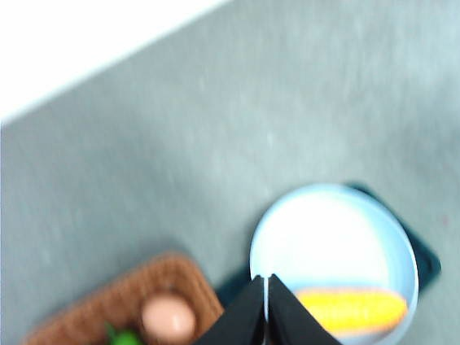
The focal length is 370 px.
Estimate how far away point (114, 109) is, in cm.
57.8
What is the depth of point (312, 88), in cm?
61.3
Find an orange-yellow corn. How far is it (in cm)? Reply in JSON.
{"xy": [344, 311], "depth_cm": 41.8}
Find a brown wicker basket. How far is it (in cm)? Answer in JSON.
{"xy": [75, 329], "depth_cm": 38.9}
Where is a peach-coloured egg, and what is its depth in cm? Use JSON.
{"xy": [167, 315], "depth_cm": 39.4}
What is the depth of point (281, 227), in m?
0.497
